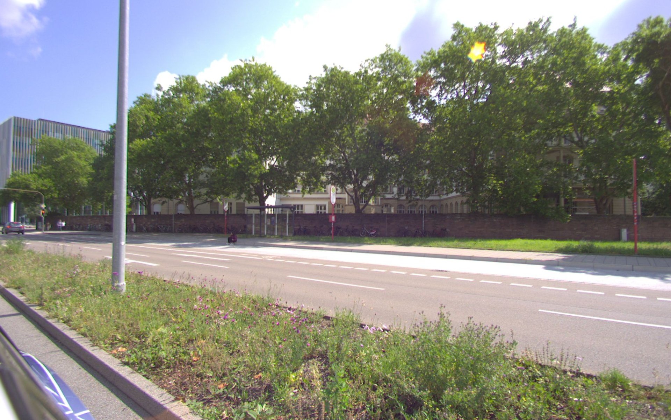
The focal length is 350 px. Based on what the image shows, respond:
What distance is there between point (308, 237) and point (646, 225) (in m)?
29.8

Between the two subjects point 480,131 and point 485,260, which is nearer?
point 485,260

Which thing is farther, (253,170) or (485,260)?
(253,170)

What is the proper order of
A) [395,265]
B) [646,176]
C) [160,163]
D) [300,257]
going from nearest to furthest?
1. [395,265]
2. [300,257]
3. [646,176]
4. [160,163]

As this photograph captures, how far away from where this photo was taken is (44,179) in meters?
54.3

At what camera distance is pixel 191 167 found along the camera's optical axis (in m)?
38.4

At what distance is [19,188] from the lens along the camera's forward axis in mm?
54838

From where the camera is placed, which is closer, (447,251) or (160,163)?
(447,251)

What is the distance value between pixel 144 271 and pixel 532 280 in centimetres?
1094

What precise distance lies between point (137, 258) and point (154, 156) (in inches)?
900

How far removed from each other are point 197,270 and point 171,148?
2708 cm

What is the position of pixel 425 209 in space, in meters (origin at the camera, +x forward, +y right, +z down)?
(70.54, 19.34, 0.07)

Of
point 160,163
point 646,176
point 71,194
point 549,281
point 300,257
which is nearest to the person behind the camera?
point 549,281

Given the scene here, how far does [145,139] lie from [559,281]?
38215mm

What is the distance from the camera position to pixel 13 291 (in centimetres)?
672

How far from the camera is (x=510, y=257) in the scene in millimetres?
13580

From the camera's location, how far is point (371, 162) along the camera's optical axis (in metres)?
28.2

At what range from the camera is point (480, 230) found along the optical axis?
106ft

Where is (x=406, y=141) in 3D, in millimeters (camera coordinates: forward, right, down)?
(27621, 6006, -5158)

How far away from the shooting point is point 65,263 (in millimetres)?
10390

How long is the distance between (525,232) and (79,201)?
7161 centimetres

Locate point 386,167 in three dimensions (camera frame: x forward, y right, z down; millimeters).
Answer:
(28950, 4685, -3302)

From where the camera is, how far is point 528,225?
31.7m
